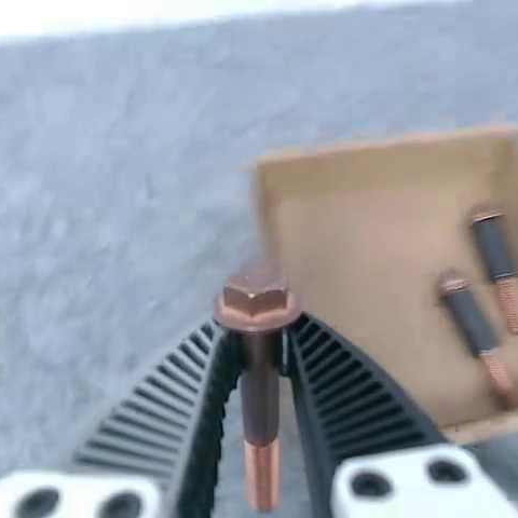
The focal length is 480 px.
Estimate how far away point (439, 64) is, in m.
0.342
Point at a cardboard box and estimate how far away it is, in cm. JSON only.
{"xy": [363, 220], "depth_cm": 28.2}
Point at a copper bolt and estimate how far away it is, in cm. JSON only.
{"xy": [255, 304], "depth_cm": 10.7}
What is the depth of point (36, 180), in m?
0.280
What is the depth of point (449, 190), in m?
0.297
